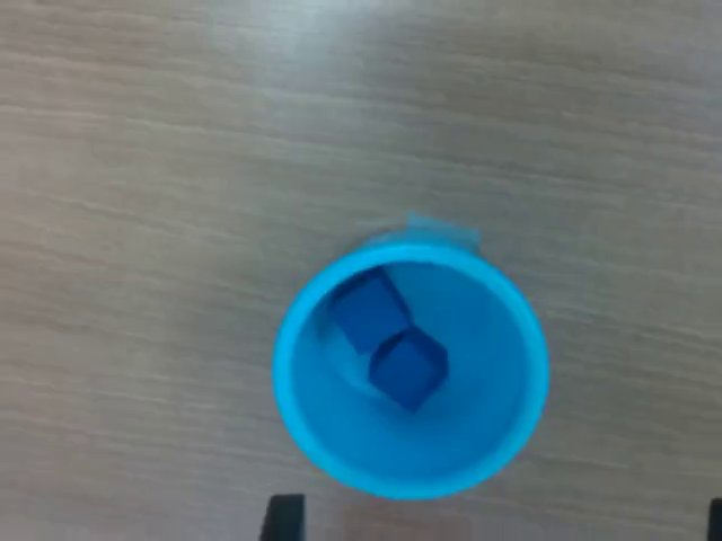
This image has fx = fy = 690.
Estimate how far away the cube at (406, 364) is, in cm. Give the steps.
Physical size ≈ 2.9 cm
Edge pixels: (382, 346), (437, 387)
Size in pixels = sqrt((437 - 382)^2 + (387 - 346)^2) = 69 px
Distance from the camera = focal length * physical size / size in pixels = 690 * 2.9 / 69 = 29.0 cm
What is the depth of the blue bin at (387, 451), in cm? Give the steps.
Physical size ≈ 10.2 cm
Edge pixels: (299, 444), (521, 296)
Size in pixels = sqrt((521 - 299)^2 + (444 - 296)^2) = 267 px
Distance from the camera = focal length * physical size / size in pixels = 690 * 10.2 / 267 = 26.4 cm
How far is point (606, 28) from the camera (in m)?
0.283
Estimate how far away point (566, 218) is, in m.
0.303
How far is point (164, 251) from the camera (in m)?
0.319
